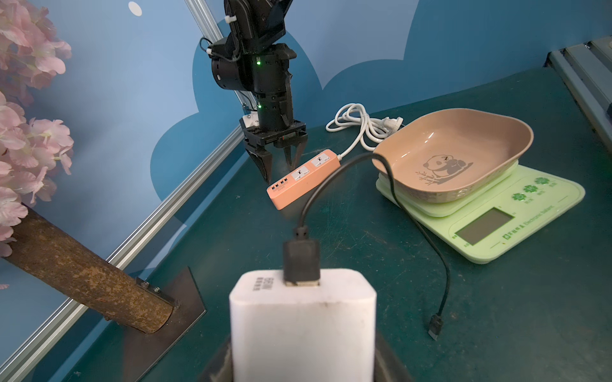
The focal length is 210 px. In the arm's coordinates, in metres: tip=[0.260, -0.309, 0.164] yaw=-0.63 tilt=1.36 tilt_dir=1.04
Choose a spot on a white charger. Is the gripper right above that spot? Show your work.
White charger: pixel (303, 328)
Where the gripper would land: (302, 328)
Error right in the picture ≈ 0.014 m
Error up in the picture ≈ -0.014 m
Picture right, in the arm's axes = (cos(yaw), sin(yaw)) = (cos(-0.63), sin(-0.63)) = (0.808, -0.589)
Picture up, in the arm's axes = (-sin(yaw), cos(yaw)) = (0.589, 0.808)
Move = error right × picture right + error up × picture up = 0.014 × (0.808, -0.589) + (-0.014) × (0.589, 0.808) = (0.003, -0.020) m
Goal = tip + move = (0.260, -0.309) + (0.003, -0.020) = (0.263, -0.329) m
Distance to move = √(0.003² + (-0.020)²) = 0.02022 m
Lined up (within 0.02 m)? 0.02022 ≥ 0.02, so no
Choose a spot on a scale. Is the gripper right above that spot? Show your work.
Scale: pixel (496, 225)
Where the gripper would land: (302, 328)
Error right in the picture ≈ 0.162 m
Error up in the picture ≈ 0.118 m
Picture right, in the arm's axes = (cos(yaw), sin(yaw)) = (cos(-0.63), sin(-0.63)) = (0.808, -0.589)
Picture up, in the arm's axes = (-sin(yaw), cos(yaw)) = (0.589, 0.808)
Move = error right × picture right + error up × picture up = 0.162 × (0.808, -0.589) + 0.118 × (0.589, 0.808) = (0.200, 0.000) m
Goal = tip + move = (0.260, -0.309) + (0.200, 0.000) = (0.460, -0.309) m
Distance to move = √(0.200² + 0.000²) = 0.200 m
Lined up (within 0.02 m)? 0.200 ≥ 0.02, so no
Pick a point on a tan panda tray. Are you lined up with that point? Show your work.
Tan panda tray: pixel (454, 155)
Where the gripper would land: (302, 328)
Error right in the picture ≈ 0.169 m
Error up in the picture ≈ 0.216 m
Picture right, in the arm's axes = (cos(yaw), sin(yaw)) = (cos(-0.63), sin(-0.63)) = (0.808, -0.589)
Picture up, in the arm's axes = (-sin(yaw), cos(yaw)) = (0.589, 0.808)
Move = error right × picture right + error up × picture up = 0.169 × (0.808, -0.589) + 0.216 × (0.589, 0.808) = (0.264, 0.075) m
Goal = tip + move = (0.260, -0.309) + (0.264, 0.075) = (0.524, -0.234) m
Distance to move = √(0.264² + 0.075²) = 0.274 m
Lined up (within 0.02 m)? 0.274 ≥ 0.02, so no
